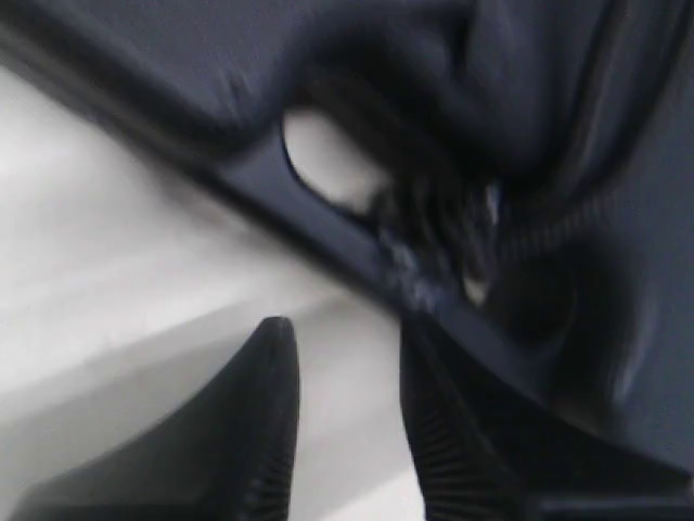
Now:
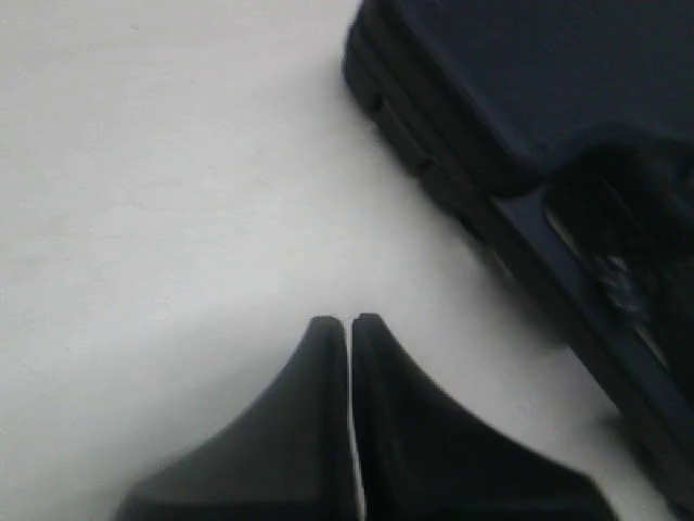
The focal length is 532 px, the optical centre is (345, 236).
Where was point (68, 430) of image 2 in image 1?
out of view
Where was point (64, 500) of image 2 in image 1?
out of view
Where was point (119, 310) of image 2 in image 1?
out of view
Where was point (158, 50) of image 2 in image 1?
out of view
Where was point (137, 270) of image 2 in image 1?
out of view
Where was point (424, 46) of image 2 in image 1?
out of view
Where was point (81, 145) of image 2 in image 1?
out of view
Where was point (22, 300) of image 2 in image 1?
out of view
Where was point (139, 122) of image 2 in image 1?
out of view
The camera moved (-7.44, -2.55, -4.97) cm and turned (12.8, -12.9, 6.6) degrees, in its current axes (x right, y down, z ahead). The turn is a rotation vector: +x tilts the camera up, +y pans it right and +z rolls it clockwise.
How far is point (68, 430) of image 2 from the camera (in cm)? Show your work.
Match in image 1: out of view, so can't triangulate
Depth ≈ 17.6 cm
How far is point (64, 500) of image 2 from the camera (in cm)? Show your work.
Match in image 1: out of view, so can't triangulate
Depth ≈ 17.1 cm
